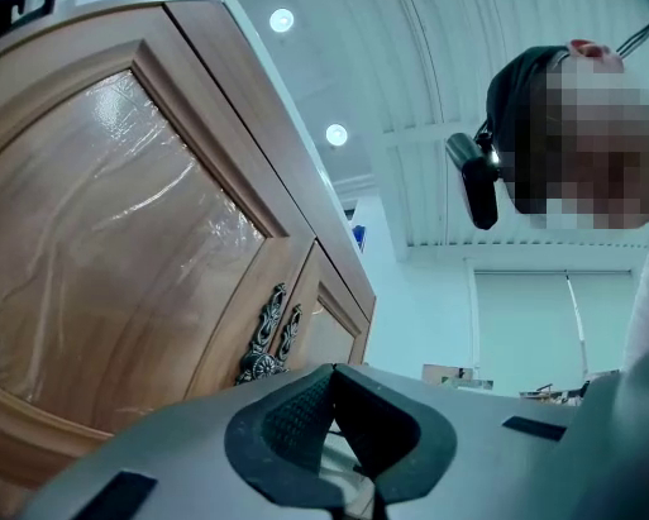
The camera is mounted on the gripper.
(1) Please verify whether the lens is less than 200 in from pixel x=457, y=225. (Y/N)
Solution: Y.
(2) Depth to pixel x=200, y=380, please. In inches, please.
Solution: Approx. 4.1 in.
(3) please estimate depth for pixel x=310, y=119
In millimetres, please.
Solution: Approx. 4245 mm.
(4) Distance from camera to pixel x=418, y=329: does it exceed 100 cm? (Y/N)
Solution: Y.
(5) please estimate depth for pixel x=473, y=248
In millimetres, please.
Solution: Approx. 3085 mm.
